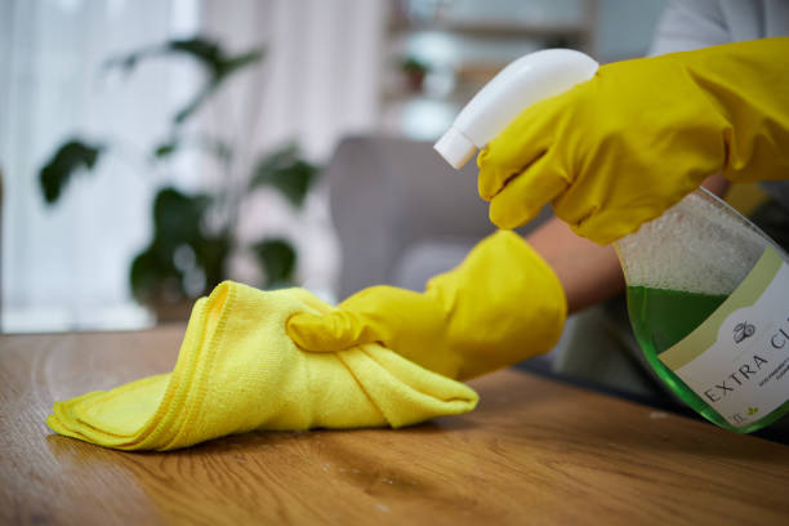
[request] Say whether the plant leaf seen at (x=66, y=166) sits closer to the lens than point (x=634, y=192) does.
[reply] nope
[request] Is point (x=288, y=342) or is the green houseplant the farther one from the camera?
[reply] green houseplant
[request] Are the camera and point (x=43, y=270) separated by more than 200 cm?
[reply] yep
